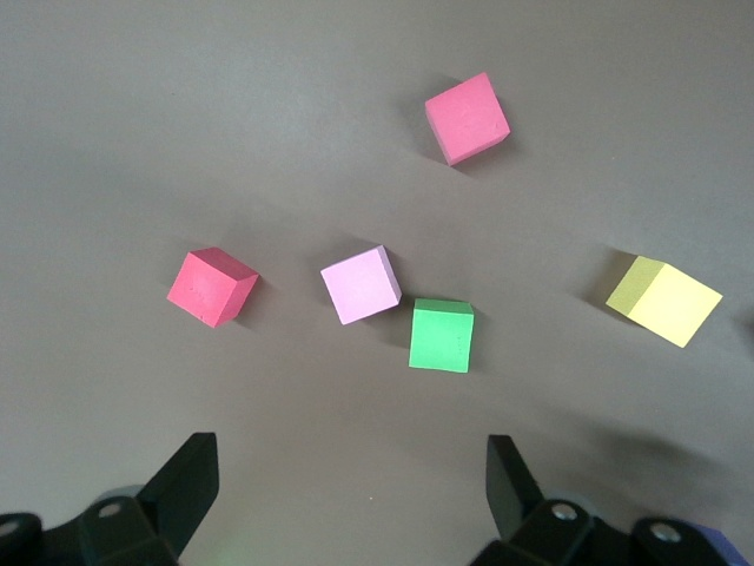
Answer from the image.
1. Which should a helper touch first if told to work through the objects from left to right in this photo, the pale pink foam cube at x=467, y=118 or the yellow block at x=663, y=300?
the pale pink foam cube
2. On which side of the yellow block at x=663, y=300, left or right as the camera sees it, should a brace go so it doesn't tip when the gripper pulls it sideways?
left
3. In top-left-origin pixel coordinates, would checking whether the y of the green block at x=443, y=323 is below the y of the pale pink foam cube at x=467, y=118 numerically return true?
no
